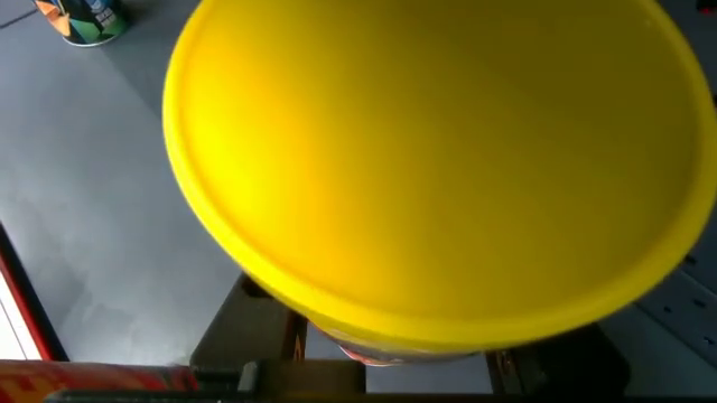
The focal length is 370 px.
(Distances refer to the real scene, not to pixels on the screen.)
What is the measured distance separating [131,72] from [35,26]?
0.14 m

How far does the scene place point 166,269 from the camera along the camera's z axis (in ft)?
0.85

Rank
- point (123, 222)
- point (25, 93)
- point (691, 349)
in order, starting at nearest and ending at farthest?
point (691, 349) < point (123, 222) < point (25, 93)

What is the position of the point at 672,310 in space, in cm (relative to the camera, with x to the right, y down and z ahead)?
(18.5, 6.3, 21.4)

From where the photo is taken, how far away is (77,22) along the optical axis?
333 millimetres

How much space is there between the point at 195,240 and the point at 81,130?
157 mm

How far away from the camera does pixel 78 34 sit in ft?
1.12

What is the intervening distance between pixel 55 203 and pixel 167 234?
9.7cm

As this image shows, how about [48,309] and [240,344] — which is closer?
[240,344]

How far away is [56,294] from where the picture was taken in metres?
0.25

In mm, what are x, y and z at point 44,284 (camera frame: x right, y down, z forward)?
(-214, 57, 257)

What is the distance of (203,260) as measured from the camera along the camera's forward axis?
263mm

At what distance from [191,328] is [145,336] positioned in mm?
29

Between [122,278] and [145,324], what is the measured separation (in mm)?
39

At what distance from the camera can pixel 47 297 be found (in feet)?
0.83

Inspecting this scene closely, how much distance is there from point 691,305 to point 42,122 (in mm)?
489

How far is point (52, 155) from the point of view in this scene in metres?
0.31

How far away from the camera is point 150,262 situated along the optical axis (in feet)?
0.86

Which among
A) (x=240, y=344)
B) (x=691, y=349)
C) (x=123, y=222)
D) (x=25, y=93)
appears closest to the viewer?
(x=240, y=344)

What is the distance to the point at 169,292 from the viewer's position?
253mm

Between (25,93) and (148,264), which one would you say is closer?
(148,264)

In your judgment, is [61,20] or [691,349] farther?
[61,20]

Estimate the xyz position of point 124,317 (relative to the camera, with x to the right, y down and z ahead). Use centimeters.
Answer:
(-15.2, 7.6, 24.6)
